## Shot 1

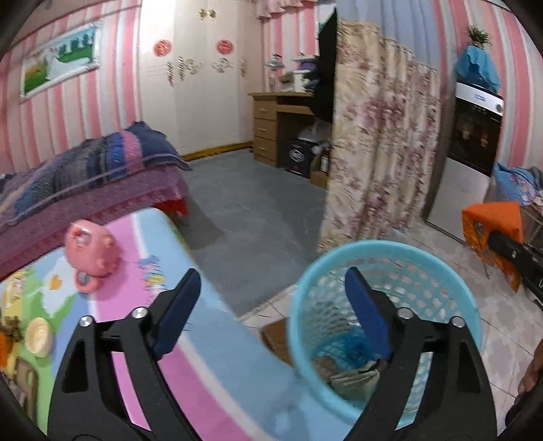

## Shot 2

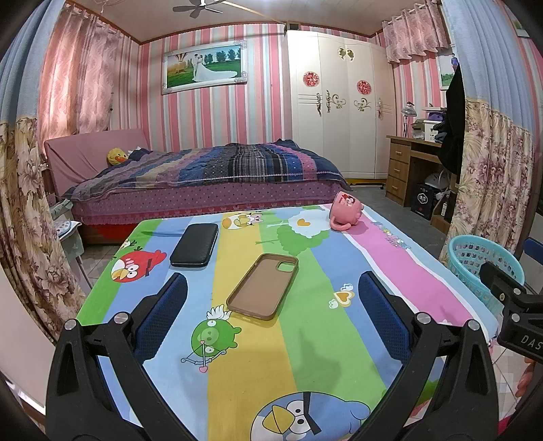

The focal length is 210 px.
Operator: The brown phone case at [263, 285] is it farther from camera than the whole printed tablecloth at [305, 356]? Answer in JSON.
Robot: {"value": true}
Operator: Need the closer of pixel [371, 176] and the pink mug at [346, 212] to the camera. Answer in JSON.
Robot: {"value": "pink mug at [346, 212]"}
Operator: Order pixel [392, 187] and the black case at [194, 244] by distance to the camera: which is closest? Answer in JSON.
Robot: {"value": "black case at [194, 244]"}
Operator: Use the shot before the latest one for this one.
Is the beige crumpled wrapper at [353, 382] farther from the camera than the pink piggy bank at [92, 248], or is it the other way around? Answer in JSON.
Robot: {"value": "beige crumpled wrapper"}
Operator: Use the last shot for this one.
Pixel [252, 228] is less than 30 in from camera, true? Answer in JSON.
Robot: {"value": true}
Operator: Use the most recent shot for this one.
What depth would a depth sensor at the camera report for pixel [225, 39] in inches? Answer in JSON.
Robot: {"value_in": 89.9}
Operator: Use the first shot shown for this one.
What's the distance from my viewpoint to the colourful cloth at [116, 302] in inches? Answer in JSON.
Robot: {"value_in": 7.6}
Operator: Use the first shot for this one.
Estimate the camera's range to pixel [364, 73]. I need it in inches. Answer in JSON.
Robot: {"value_in": 18.1}
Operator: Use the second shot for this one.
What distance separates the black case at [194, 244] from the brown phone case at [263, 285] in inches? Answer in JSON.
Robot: {"value_in": 7.3}
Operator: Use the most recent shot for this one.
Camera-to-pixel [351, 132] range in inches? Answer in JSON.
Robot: {"value_in": 96.9}
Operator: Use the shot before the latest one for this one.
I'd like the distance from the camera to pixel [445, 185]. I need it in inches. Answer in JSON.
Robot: {"value_in": 38.5}
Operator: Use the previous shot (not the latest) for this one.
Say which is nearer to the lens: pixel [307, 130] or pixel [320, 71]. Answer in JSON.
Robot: {"value": "pixel [320, 71]"}
